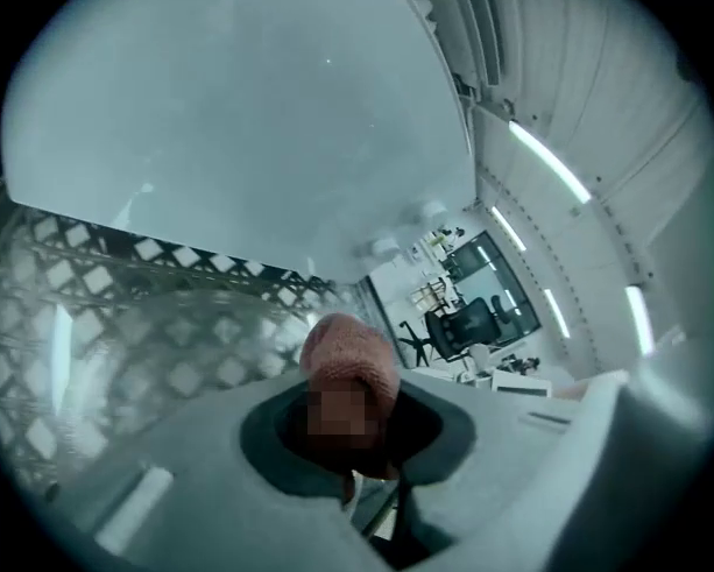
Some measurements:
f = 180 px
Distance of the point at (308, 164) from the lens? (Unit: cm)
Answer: about 10.8 cm
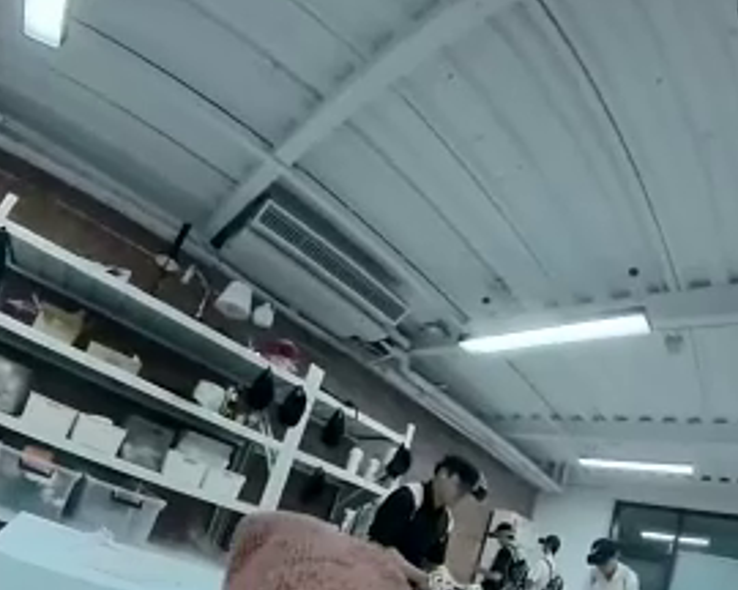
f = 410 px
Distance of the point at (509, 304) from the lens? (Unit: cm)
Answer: about 302.9 cm
